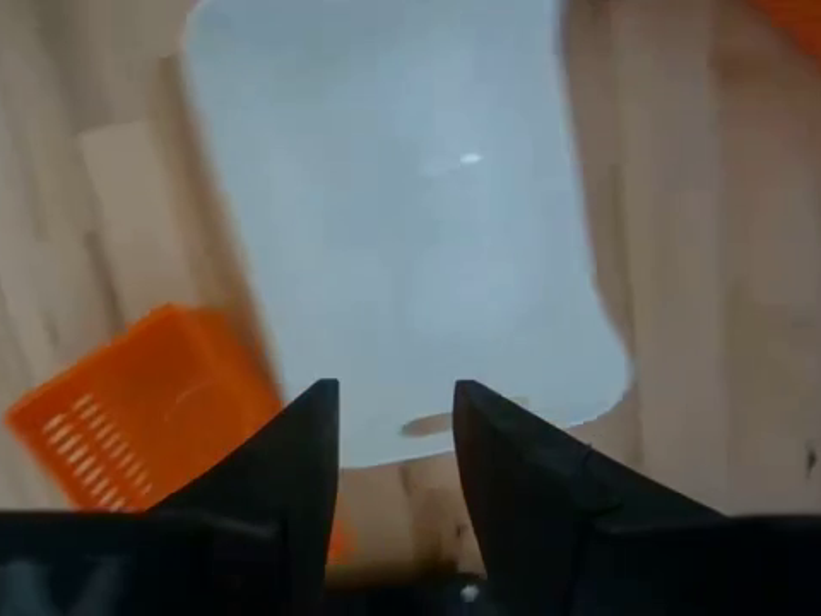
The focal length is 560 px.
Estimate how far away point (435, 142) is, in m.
0.279
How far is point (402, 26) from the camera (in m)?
0.267
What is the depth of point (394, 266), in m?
0.296
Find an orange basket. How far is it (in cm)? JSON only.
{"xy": [139, 418], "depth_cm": 31.2}
